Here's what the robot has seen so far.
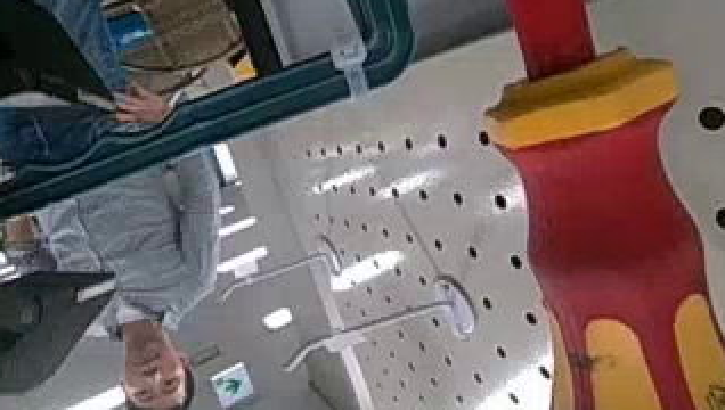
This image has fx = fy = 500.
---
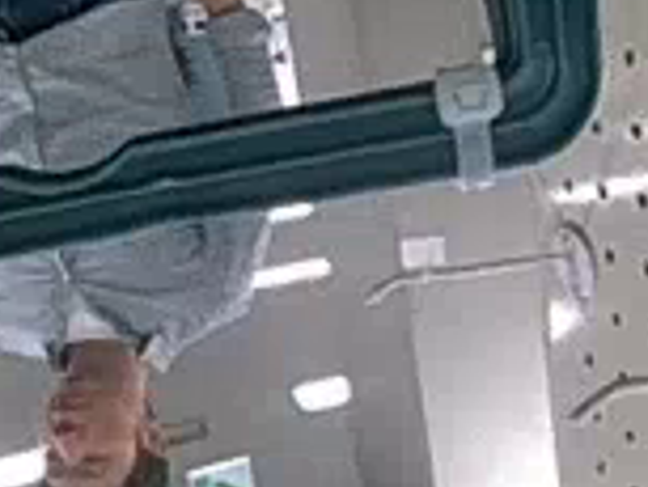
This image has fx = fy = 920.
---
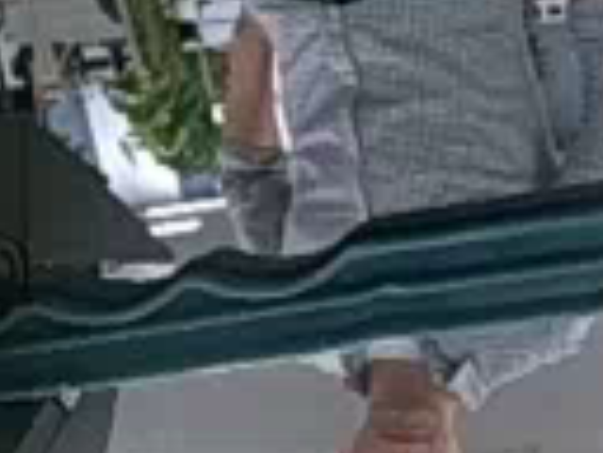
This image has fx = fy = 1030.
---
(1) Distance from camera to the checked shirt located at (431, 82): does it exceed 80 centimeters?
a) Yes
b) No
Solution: a) Yes
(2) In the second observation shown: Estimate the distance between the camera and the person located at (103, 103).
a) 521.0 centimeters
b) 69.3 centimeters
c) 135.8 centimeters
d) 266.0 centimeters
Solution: c) 135.8 centimeters
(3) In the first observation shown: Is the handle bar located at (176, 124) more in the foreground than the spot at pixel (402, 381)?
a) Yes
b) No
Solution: a) Yes
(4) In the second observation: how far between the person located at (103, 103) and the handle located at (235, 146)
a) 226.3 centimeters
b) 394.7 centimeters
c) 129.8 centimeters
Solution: c) 129.8 centimeters
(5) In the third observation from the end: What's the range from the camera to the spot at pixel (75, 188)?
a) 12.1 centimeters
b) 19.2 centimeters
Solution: a) 12.1 centimeters
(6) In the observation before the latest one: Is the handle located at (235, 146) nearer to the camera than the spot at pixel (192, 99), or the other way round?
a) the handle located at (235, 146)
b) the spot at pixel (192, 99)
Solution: a) the handle located at (235, 146)
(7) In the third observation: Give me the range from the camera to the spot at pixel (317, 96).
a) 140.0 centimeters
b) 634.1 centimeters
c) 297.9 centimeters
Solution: a) 140.0 centimeters
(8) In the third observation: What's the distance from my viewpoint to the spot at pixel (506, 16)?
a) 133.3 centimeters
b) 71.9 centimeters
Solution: a) 133.3 centimeters
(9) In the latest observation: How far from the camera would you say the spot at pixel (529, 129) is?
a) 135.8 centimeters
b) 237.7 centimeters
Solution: a) 135.8 centimeters
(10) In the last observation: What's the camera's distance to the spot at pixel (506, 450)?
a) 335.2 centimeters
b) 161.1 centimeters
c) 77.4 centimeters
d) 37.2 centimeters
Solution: a) 335.2 centimeters
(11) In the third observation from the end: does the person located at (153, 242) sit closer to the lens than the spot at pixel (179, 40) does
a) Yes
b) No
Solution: a) Yes
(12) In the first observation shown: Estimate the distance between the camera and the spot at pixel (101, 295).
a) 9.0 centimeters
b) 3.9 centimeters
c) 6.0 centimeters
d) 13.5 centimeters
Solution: d) 13.5 centimeters
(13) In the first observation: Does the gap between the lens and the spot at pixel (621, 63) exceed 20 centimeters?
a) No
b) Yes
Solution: a) No
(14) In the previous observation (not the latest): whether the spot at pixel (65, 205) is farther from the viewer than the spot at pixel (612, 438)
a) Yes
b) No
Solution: b) No
